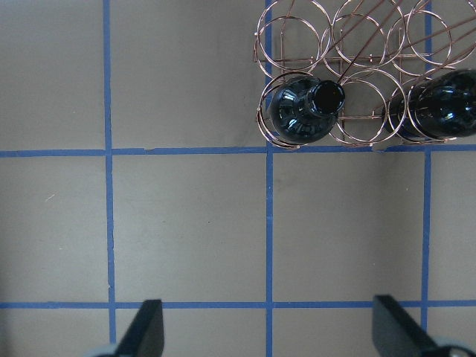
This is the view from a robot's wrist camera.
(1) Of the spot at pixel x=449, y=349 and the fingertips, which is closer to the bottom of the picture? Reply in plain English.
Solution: The spot at pixel x=449, y=349 is closer to the bottom edge than the fingertips.
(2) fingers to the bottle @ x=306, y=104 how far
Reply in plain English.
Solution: Around 17.7 cm to the bottle @ x=306, y=104.
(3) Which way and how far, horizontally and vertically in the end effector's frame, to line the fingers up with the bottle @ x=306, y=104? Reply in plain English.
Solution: It's 4.3 cm to the right and 10.8 cm up in the gripper's frame.
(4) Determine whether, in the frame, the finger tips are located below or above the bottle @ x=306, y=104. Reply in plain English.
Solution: In the frame, the finger tips are below the bottle @ x=306, y=104.
